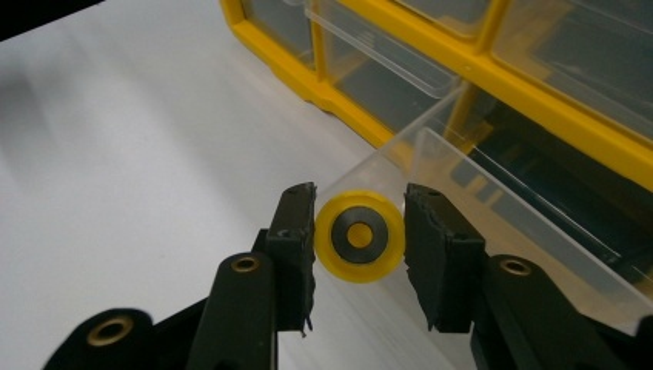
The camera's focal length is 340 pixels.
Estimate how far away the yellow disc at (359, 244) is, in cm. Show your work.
Actual span ≈ 2.5 cm
Edge pixels: (359, 190), (359, 282)
Apparent span = 282 - 190 = 92 px
Depth = focal length × actual span / apparent span = 340 × 2.5 / 92 = 9.2 cm
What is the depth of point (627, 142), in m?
0.127
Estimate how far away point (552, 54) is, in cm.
13.2
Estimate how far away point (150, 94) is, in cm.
32.5
